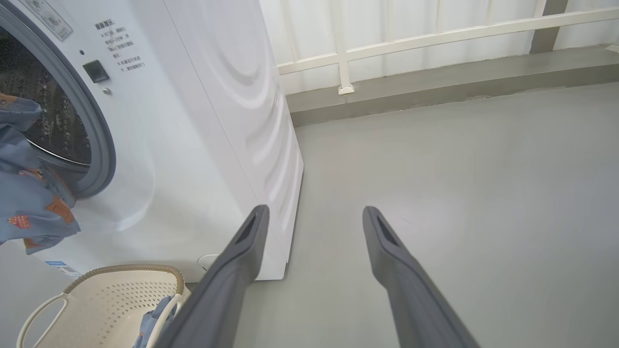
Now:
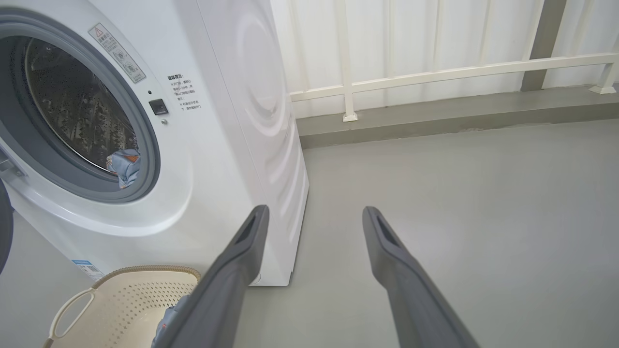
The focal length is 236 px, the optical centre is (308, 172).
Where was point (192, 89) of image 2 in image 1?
[129, 40]
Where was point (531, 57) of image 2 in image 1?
[544, 13]
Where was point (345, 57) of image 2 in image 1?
[337, 20]
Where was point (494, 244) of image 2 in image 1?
[511, 222]
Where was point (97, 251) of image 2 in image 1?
[68, 251]
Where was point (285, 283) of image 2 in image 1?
[281, 276]
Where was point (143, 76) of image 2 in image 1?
[69, 30]
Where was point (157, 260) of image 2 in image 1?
[135, 258]
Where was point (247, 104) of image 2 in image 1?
[215, 66]
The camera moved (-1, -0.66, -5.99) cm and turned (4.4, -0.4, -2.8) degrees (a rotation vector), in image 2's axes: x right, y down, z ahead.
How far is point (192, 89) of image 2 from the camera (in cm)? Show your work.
In image 1: (129, 40)
Lens distortion: too large to triangulate
Depth by eye ≈ 24.1 cm
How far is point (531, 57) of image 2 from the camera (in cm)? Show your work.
In image 1: (544, 13)
Lens distortion: too large to triangulate
Depth by eye ≈ 72.3 cm
